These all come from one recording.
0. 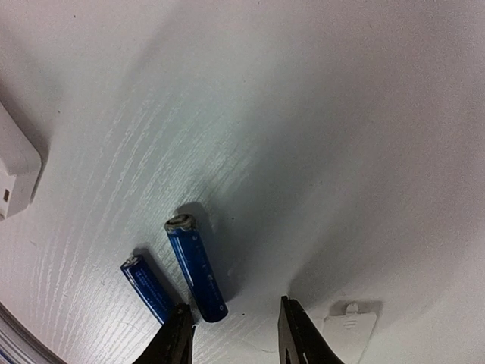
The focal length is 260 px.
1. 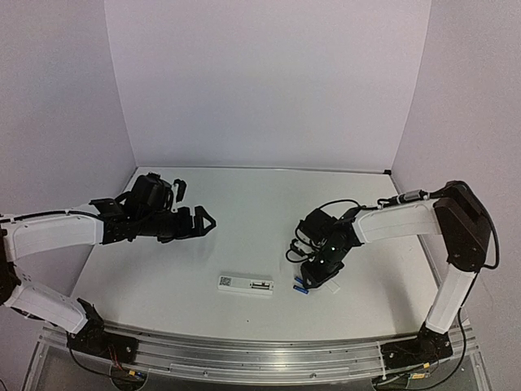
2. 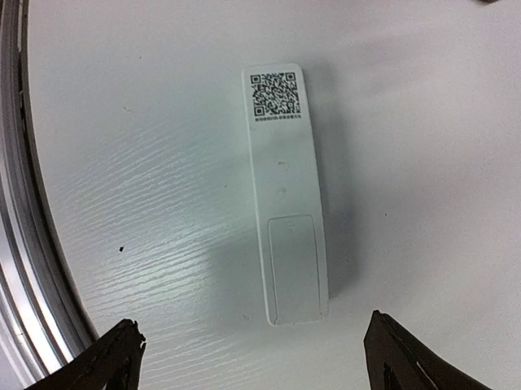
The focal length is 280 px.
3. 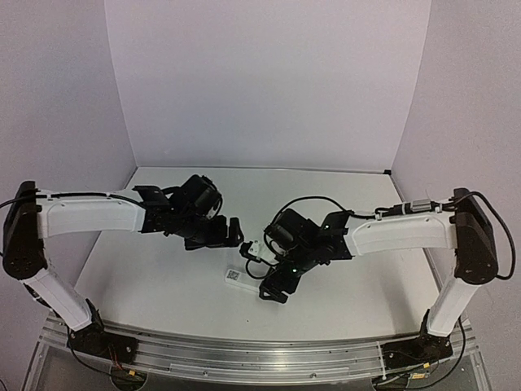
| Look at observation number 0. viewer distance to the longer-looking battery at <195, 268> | 8.4 cm |
